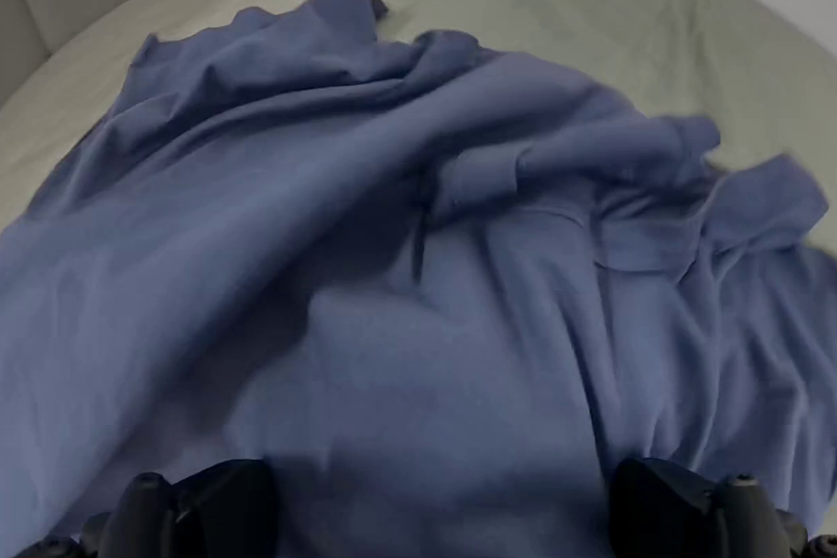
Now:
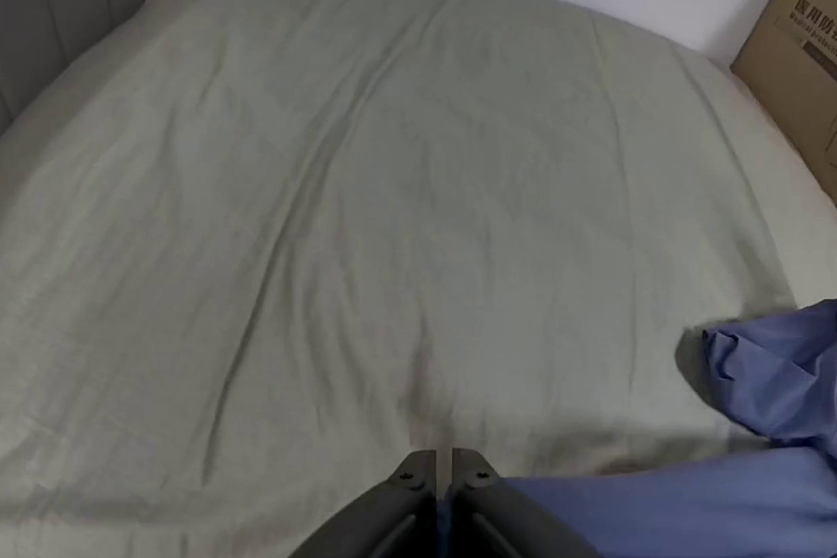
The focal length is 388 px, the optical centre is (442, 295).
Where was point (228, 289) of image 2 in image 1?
[660, 98]
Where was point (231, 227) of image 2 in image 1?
[635, 47]
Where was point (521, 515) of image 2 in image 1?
on the gripper
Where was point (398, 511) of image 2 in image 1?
on the gripper
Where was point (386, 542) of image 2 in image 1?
on the gripper
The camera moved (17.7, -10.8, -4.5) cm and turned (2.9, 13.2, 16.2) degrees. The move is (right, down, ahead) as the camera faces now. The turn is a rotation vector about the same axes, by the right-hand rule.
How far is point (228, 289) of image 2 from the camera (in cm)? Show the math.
Same point in image 1: (660, 98)
Lens distortion: too large to triangulate
Depth by eye ≈ 22.7 cm
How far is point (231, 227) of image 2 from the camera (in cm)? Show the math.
Same point in image 1: (635, 47)
Lens distortion: too large to triangulate
Depth by eye ≈ 25.1 cm
